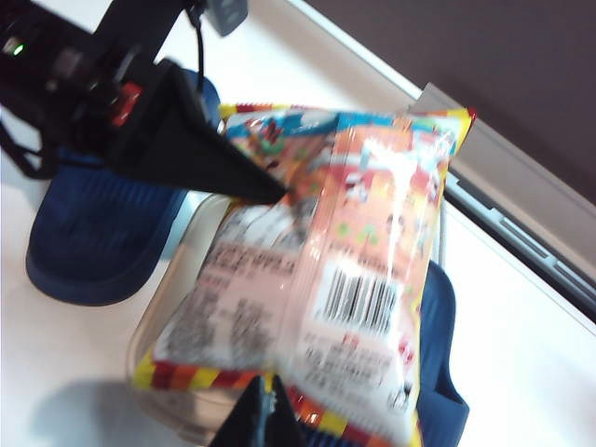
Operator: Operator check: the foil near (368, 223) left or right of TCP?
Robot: right
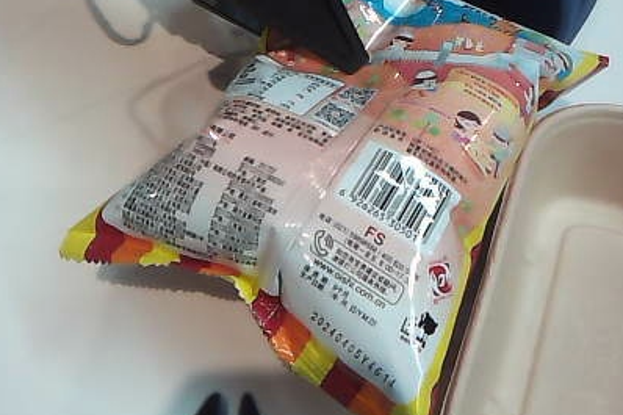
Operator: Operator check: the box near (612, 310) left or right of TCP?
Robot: right
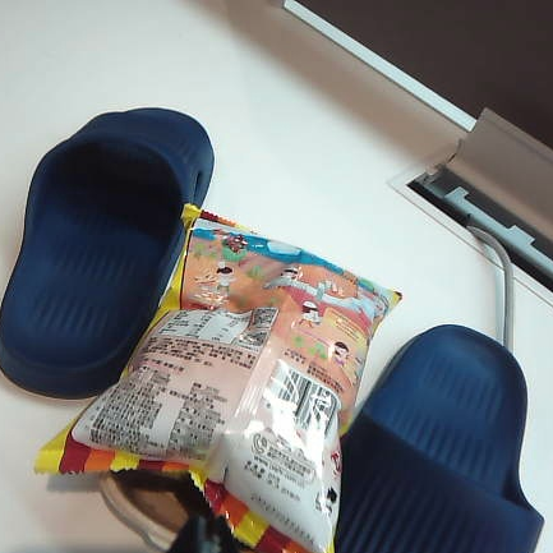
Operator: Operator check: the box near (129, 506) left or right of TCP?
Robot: left
